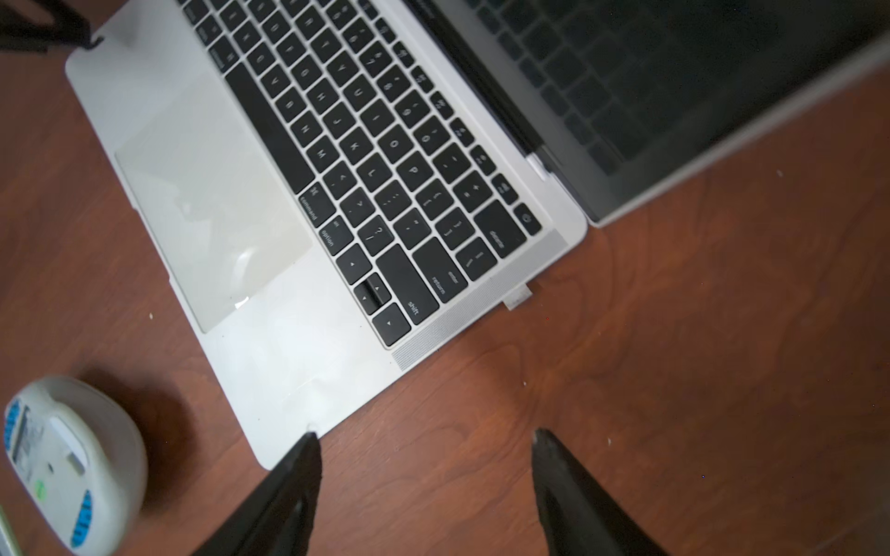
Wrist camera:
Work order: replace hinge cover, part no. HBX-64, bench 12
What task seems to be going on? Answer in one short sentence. The robot seems to be plugging in or removing a small USB receiver at the laptop's side.
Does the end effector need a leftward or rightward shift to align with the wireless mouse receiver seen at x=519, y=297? right
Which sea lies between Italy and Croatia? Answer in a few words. The Adriatic Sea
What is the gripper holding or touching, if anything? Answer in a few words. Nothing, the gripper is empty
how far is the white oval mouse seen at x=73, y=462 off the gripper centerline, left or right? 191 millimetres to the left
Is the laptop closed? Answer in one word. No
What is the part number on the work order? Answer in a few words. HBX-64
